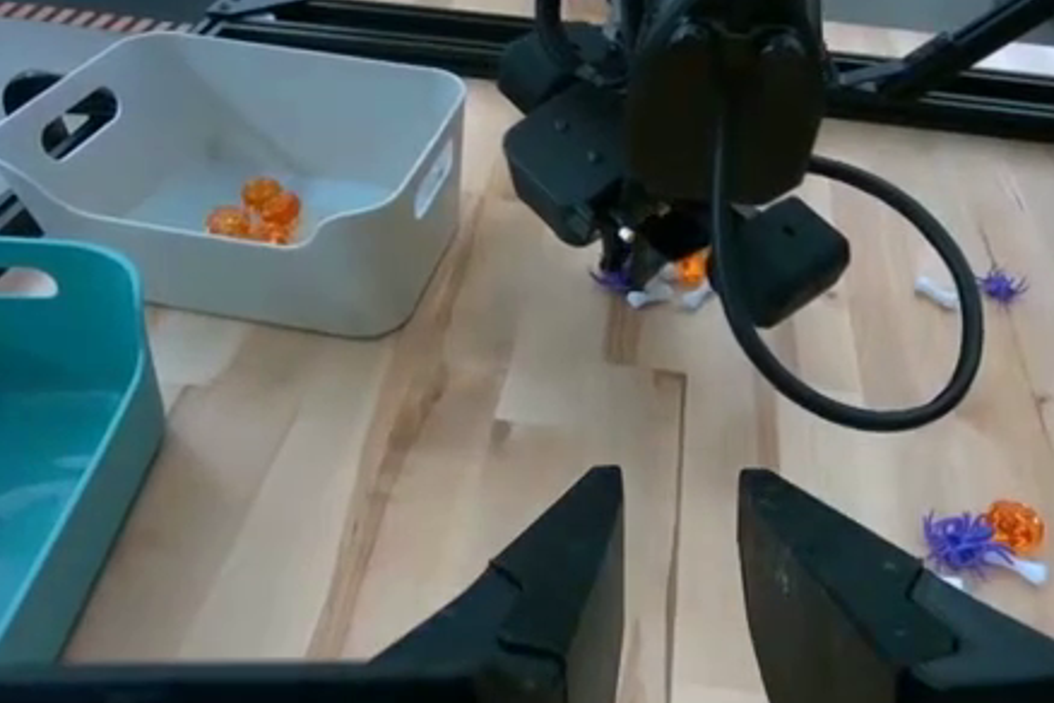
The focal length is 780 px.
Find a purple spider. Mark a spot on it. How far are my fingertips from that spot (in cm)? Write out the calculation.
Where the fingertips would meet: pixel (685, 502), depth ≈ 11.0 cm
Purple spider: pixel (956, 535), depth ≈ 32.4 cm
Ahead = object depth - fingertip depth = 32.4 - 11.0 = 21.4 cm
Right of the fingertips ≈ 13.3 cm
Down from the fingertips ≈ 5.2 cm
Total distance = √(ahead² + right² + down²) = √(21.4² + 13.3² + 5.2²) = 25.7 cm
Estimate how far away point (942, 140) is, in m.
0.56
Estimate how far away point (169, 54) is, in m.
0.43
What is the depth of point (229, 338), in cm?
38.1
